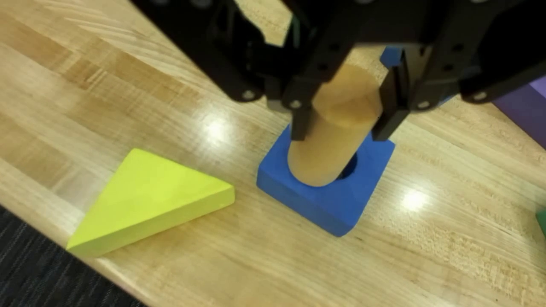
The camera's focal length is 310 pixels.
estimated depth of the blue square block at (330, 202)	20.4cm
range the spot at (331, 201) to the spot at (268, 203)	5.4cm
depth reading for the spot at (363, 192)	20.9cm
